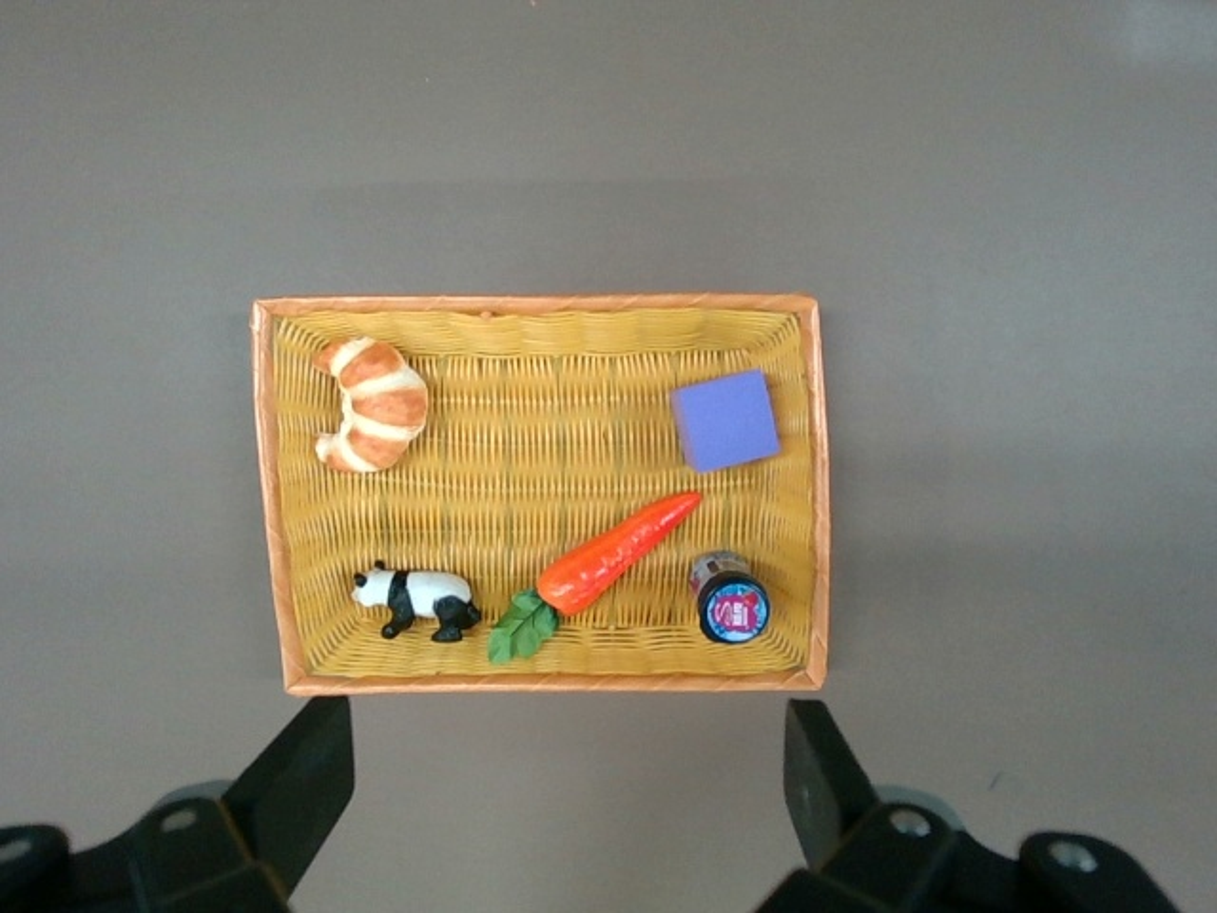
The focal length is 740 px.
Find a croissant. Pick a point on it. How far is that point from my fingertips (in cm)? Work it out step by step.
Where the fingertips would meet: at (568, 743), depth ~ 16.4 cm
Croissant: at (383, 388), depth ~ 52.3 cm
Ahead = object depth - fingertip depth = 52.3 - 16.4 = 35.9 cm
Right of the fingertips ~ -15.4 cm
Down from the fingertips ~ -11.6 cm
Straight-line distance = sqrt(ahead**2 + right**2 + down**2) = sqrt(35.9**2 + (-15.4)**2 + (-11.6)**2) = 40.7 cm
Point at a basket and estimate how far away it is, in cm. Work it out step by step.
Position in the image: (552, 438)
Opposite edges: (263, 497), (828, 489)
Span in pixels = sqrt((828 - 263)**2 + (497 - 489)**2) = 565 px
Actual span ~ 39.8 cm
Depth = focal length * actual span / span in pixels = 740 * 39.8 / 565 = 52.1 cm
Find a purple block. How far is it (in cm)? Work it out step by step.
Position in the image: (725, 413)
Opposite edges: (679, 433), (771, 411)
Span in pixels = sqrt((771 - 679)**2 + (433 - 411)**2) = 95 px
Actual span ~ 6.6 cm
Depth = focal length * actual span / span in pixels = 740 * 6.6 / 95 = 51.4 cm
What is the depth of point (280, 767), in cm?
12.0
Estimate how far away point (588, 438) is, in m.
0.577
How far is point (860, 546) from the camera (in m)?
0.592
